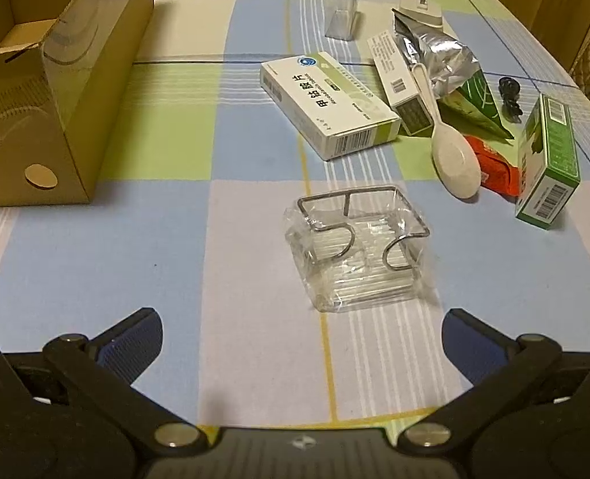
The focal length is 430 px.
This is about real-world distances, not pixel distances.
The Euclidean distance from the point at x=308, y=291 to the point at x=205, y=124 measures 7 inches.
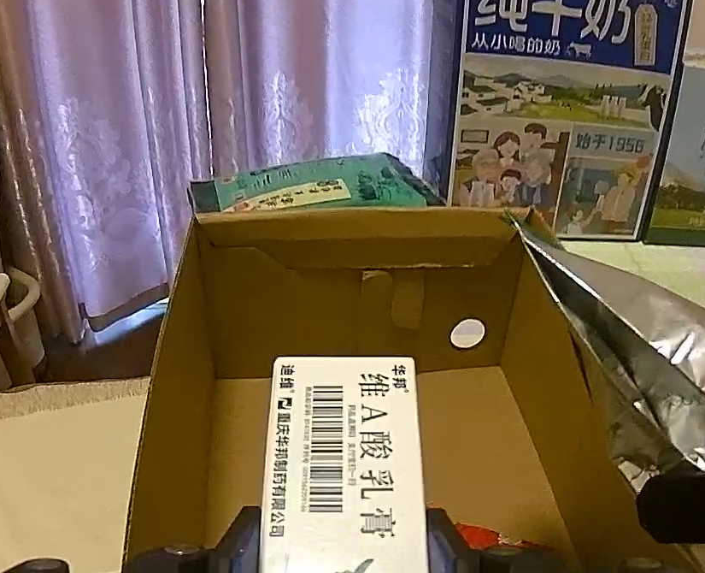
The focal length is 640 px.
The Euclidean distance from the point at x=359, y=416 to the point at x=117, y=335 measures 66 inches.
